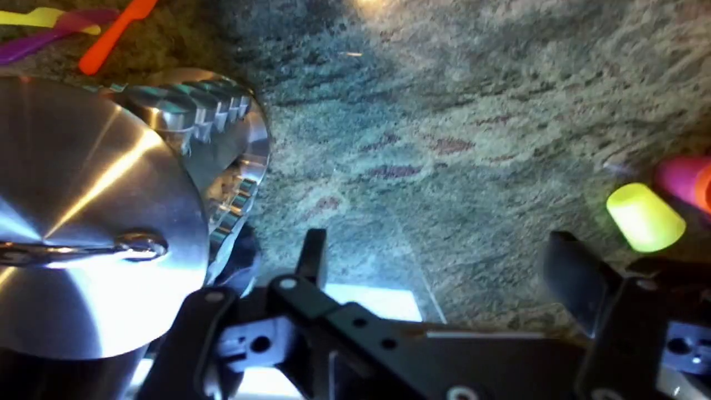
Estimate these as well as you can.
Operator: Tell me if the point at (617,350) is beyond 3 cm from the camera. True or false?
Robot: true
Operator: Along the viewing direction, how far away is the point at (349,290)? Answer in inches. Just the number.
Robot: 29.0
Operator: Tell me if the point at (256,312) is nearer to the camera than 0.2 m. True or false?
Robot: true
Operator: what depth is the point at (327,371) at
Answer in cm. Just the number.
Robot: 9.8
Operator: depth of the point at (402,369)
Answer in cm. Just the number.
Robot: 7.5
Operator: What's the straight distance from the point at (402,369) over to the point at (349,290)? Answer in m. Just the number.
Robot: 0.676
